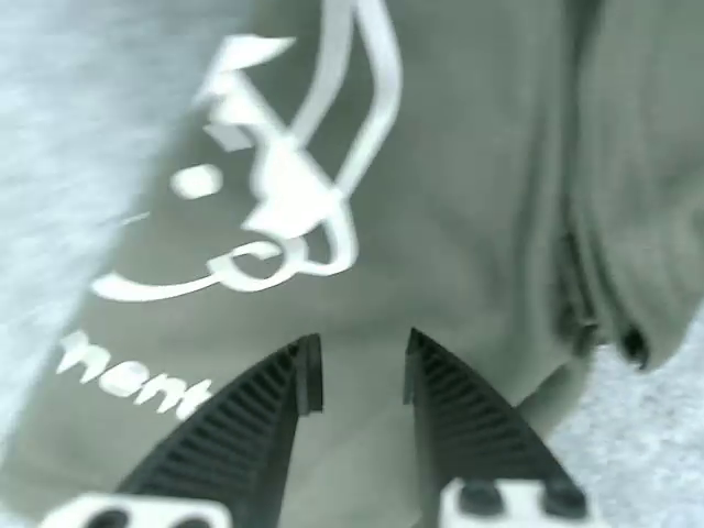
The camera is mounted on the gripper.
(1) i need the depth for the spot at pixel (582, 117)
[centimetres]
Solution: 15.1 cm
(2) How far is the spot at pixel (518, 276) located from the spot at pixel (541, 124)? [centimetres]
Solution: 4.9 cm
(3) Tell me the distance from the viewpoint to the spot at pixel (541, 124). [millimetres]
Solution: 152 mm
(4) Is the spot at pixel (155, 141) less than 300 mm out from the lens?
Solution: Yes
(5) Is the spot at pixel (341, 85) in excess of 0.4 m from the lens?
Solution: No
